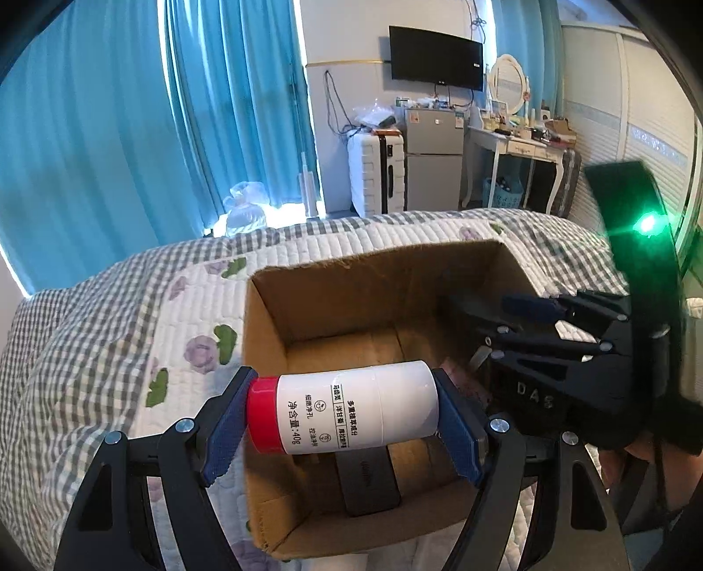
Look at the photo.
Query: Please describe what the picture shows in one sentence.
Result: A gripper holds a white container with a red end above an open cardboard box on a bed, while another black gripper device with a green light is visible on the right.
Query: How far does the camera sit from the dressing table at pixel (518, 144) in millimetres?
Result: 1279
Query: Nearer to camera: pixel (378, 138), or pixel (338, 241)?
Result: pixel (338, 241)
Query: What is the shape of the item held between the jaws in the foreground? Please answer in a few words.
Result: A cylinder
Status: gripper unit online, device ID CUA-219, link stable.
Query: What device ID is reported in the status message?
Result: The reported device ID is CUA-219.
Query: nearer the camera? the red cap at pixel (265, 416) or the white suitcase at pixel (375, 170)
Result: red cap
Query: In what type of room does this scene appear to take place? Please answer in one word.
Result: Bedroom
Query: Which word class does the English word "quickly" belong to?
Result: The word "quickly" is an adverb.
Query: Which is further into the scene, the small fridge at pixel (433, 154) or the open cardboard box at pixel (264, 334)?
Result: small fridge
